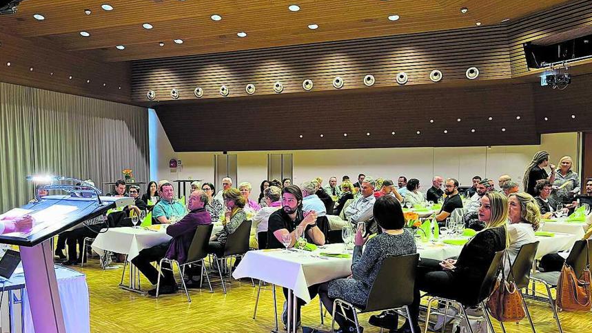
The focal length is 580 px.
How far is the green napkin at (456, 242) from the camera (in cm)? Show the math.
Endpoints: (442, 241), (467, 242)
Physical size ≈ 23.7 cm
Size in the image = √((467 - 442)² + (242 - 241)²) = 25 px
Distance = focal length × physical size / size in the image = 580 × 23.7 / 25 = 549.8 cm
